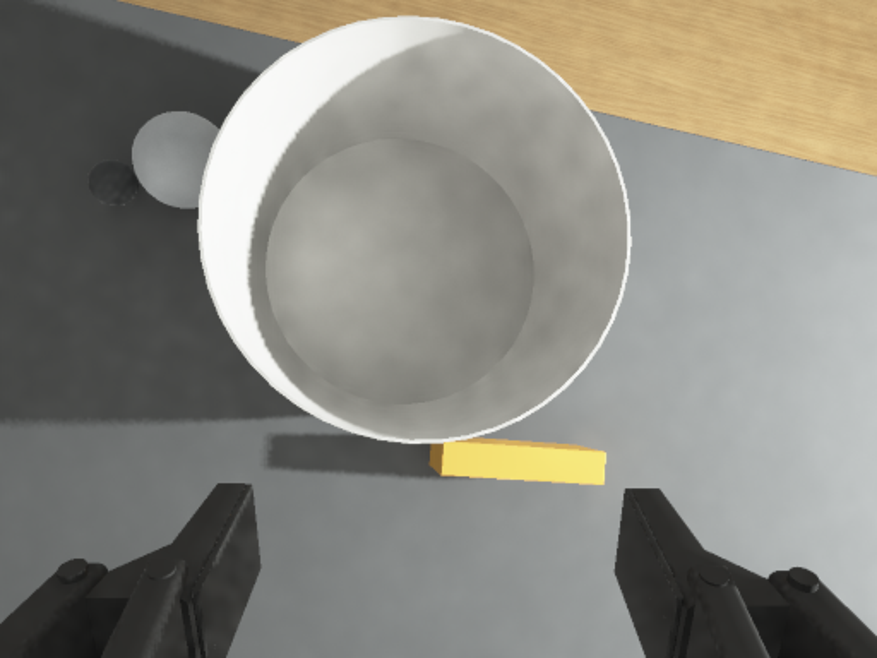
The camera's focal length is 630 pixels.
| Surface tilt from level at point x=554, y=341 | 83 degrees |
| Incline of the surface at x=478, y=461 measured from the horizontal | 0 degrees |
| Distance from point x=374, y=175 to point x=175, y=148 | 0.148 m |
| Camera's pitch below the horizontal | 80 degrees |
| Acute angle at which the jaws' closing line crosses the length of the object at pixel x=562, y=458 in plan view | 4 degrees |
